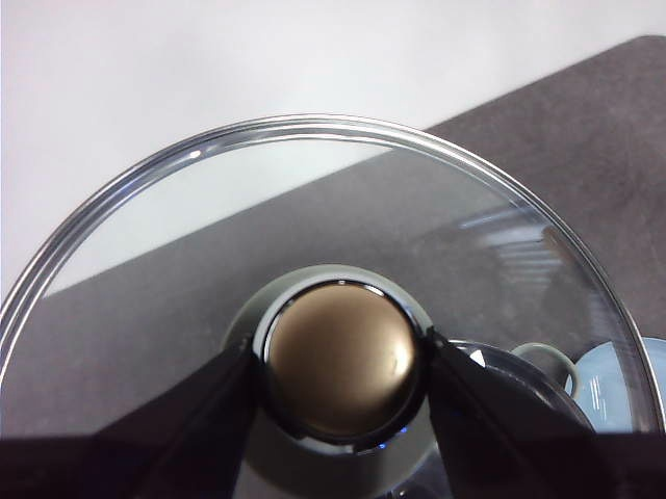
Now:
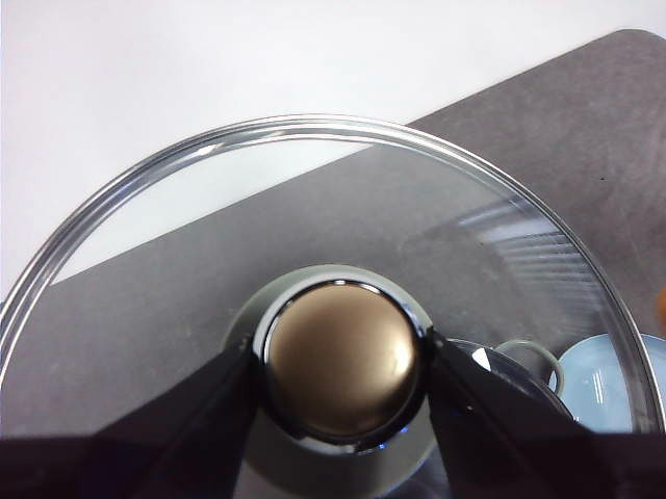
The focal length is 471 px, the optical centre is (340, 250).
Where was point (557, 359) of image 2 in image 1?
[573, 363]
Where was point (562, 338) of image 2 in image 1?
[578, 342]
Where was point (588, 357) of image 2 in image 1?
[606, 361]
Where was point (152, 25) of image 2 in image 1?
[178, 32]
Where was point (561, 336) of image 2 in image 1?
[577, 340]
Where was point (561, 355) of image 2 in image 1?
[578, 359]
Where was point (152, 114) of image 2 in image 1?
[176, 118]
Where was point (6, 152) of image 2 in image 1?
[37, 153]
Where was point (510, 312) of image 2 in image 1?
[527, 316]
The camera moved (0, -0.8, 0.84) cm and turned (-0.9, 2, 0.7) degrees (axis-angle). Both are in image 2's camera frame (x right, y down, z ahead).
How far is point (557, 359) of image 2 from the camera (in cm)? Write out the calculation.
In image 1: (573, 363)
Lens distortion: small
Corrected for the turn = (573, 363) rotated by (0.9, -2, -0.7) degrees = (553, 351)
Shift in y = 351 - 359 = -8 px, too small to triangulate
Depth by eye ≈ 58.5 cm
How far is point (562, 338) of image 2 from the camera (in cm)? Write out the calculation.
In image 1: (578, 342)
Lens distortion: small
Corrected for the turn = (578, 342) rotated by (0.9, -2, -0.7) degrees = (558, 330)
Shift in y = 330 - 338 = -8 px, too small to triangulate
Depth by eye ≈ 60.3 cm
